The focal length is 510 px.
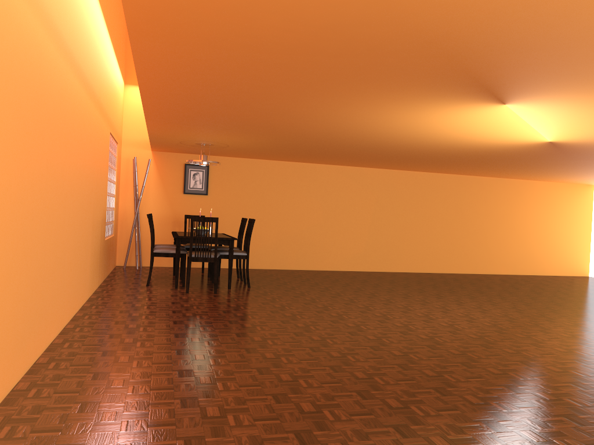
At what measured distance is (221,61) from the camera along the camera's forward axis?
2.93 meters

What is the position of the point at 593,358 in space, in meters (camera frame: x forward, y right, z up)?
(3.43, 1.98, -0.91)

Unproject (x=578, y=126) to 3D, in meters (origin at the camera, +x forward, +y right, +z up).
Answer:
(4.25, 2.32, 0.80)

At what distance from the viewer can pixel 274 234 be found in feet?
26.6

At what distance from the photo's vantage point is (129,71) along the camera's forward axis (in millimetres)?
7506

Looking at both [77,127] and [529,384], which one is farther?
[77,127]

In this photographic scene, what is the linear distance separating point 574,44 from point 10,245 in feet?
8.84

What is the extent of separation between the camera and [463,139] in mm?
5229

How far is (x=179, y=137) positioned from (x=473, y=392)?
14.9ft

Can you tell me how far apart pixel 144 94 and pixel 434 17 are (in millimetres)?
2449

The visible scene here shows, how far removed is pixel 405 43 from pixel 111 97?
14.2 ft

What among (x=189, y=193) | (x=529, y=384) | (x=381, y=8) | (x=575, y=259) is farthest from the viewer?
(x=575, y=259)

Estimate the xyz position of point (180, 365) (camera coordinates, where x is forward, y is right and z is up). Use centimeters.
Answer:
(283, -64, -79)

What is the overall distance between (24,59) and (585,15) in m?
2.38

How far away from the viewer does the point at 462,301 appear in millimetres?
5744

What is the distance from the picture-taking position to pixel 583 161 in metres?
6.44

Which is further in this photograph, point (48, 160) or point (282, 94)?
point (282, 94)

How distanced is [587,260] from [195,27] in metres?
9.48

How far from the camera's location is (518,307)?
544 centimetres

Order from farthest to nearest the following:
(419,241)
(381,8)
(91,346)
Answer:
(419,241) > (91,346) > (381,8)

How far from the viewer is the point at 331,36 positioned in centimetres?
245

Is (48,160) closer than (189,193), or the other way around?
(48,160)

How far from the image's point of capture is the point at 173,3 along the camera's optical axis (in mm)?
2144
